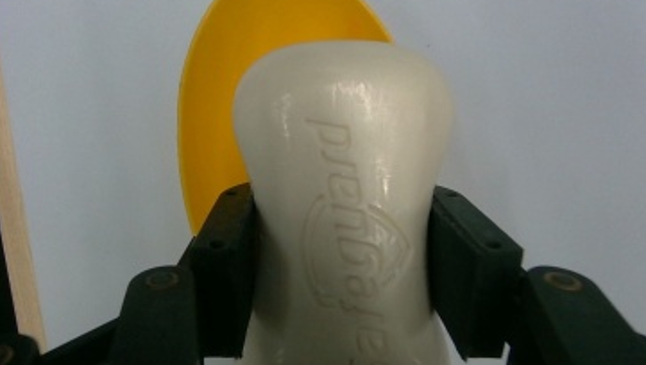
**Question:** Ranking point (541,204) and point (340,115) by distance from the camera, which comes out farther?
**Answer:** Of point (541,204) and point (340,115), the one with the larger depth is point (541,204).

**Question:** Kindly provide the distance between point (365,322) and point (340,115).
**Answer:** The segment joining point (365,322) and point (340,115) has a length of 0.037 meters.

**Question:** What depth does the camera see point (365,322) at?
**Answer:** In this image, the depth of point (365,322) is roughly 0.070 meters.

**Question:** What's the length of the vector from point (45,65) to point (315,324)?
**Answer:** Straight-line distance, point (45,65) to point (315,324): 0.173 meters.

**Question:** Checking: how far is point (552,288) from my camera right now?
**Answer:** The range from the camera to point (552,288) is 0.063 meters.

